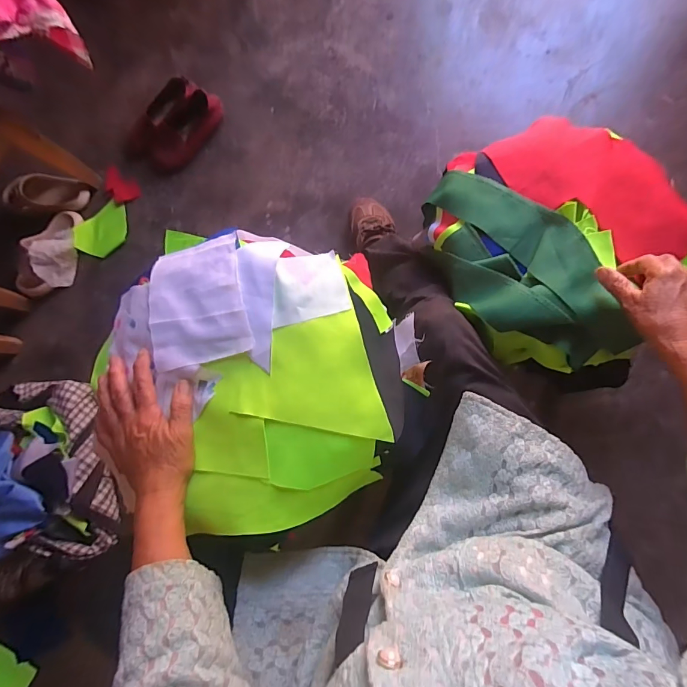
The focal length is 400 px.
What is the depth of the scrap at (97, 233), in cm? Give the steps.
Edge pixels: (73, 246), (125, 207)
Physical span across the line of sight: about 16.5 cm
Span in the image = sqrt((125 - 73)^2 + (246 - 207)^2) = 65 px
Distance from the camera = focal length * physical span / span in the image = 400 * 16.5 / 65 = 101.5 cm
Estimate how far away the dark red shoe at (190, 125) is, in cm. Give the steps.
Edge pixels: (217, 96), (155, 168)
Physical span across the line of sight: about 23.4 cm
Span in the image = sqrt((217 - 155)^2 + (168 - 96)^2) = 95 px
Distance from the camera = focal length * physical span / span in the image = 400 * 23.4 / 95 = 98.5 cm
